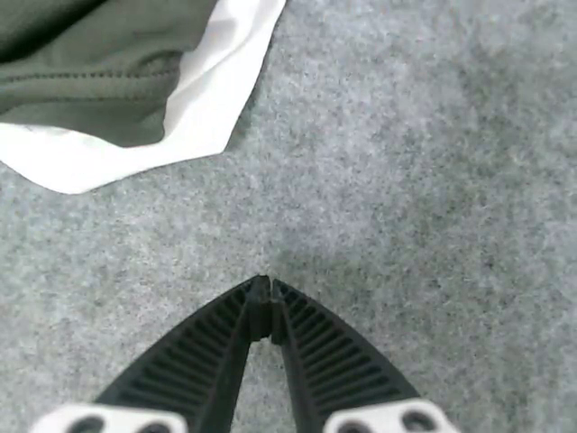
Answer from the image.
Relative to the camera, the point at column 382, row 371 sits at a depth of 3.4 in.
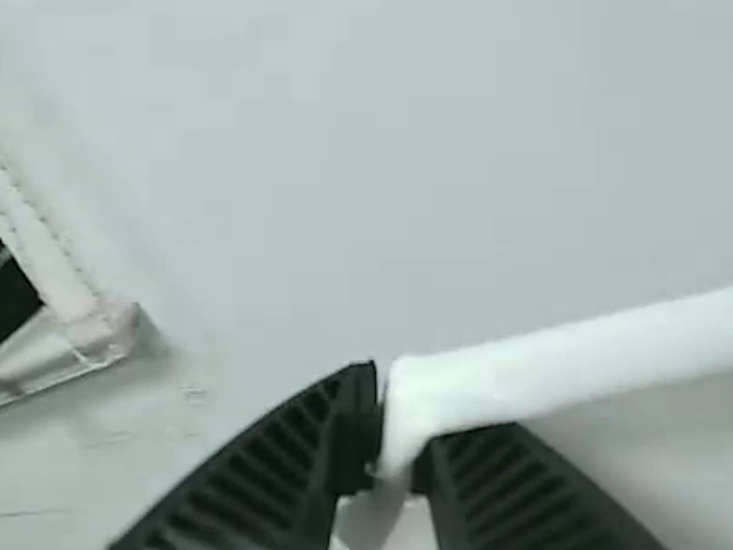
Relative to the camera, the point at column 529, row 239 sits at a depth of 21.4 in.
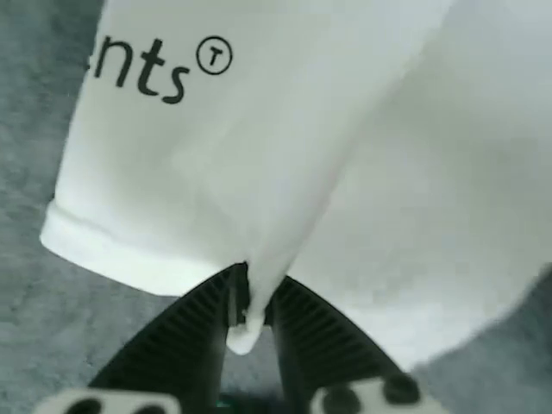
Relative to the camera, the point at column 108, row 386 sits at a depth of 3.2 in.
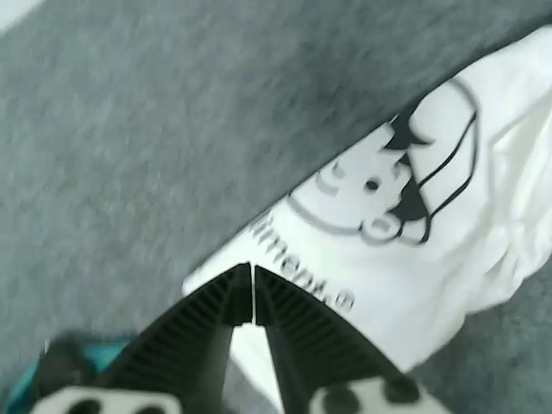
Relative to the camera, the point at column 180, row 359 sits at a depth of 3.5 in.
